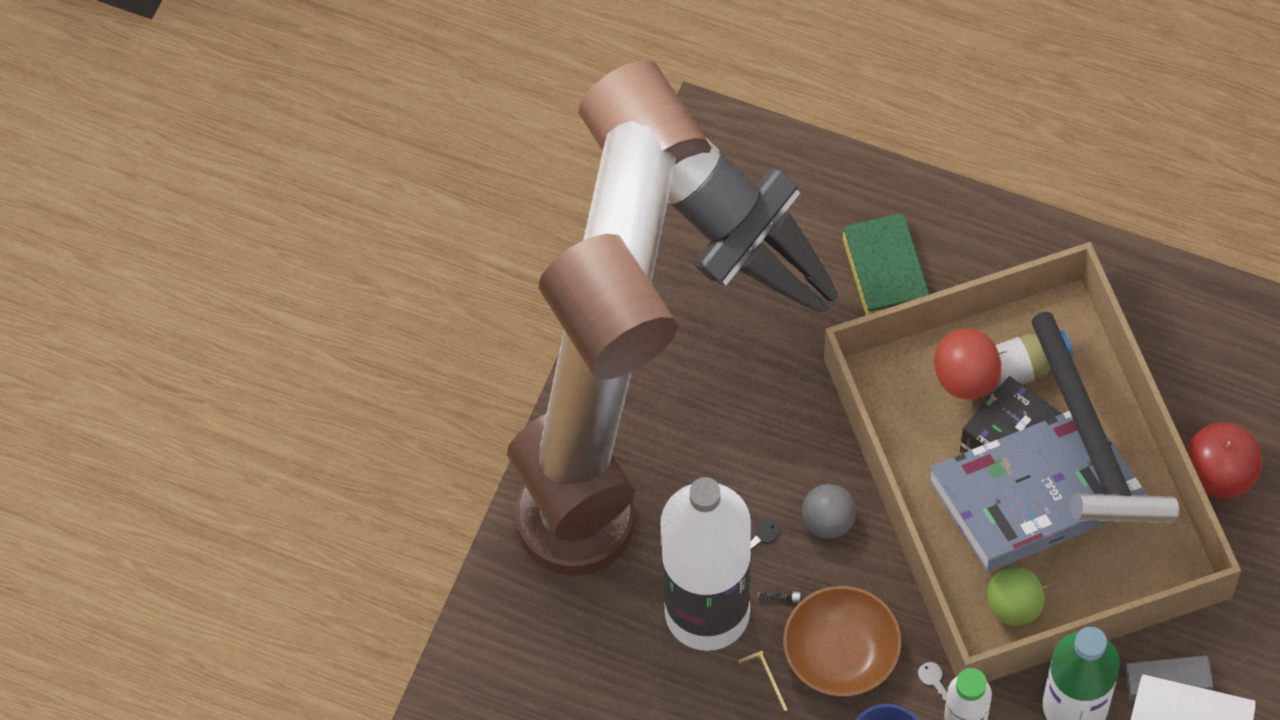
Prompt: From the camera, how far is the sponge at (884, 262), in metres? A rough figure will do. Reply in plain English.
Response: The sponge at (884, 262) sits about 3.9 m away.

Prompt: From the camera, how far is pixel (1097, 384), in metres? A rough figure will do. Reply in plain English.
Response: Pixel (1097, 384) sits about 3.8 m away.

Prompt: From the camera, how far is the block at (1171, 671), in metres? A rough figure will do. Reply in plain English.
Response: The block at (1171, 671) sits about 3.7 m away.

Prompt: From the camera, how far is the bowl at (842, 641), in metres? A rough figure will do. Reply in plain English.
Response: The bowl at (842, 641) sits about 3.7 m away.

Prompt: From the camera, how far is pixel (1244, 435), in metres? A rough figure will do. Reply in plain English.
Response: Pixel (1244, 435) sits about 3.7 m away.

